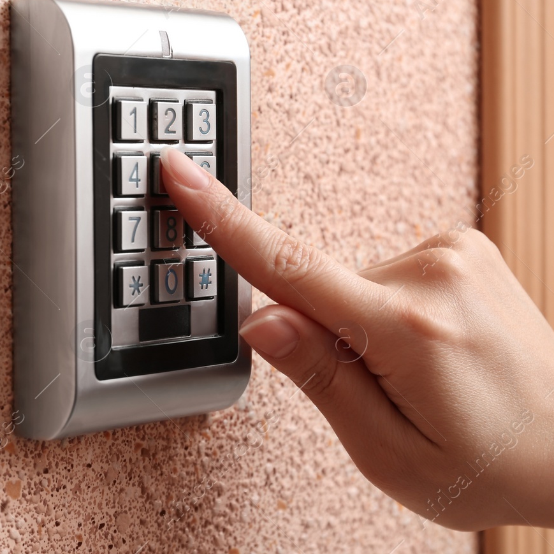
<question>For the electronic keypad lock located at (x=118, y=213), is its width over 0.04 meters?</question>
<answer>yes</answer>
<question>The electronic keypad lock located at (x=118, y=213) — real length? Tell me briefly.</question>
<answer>My estimate is 0.118 meters.</answer>
